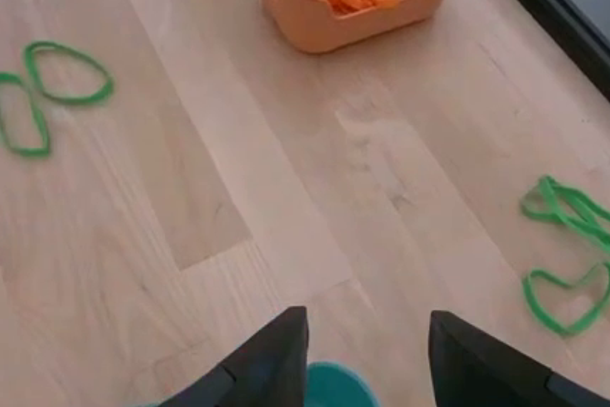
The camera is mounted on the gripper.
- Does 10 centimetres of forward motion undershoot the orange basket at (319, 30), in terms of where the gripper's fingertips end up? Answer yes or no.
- yes
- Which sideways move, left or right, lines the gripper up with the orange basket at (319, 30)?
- left
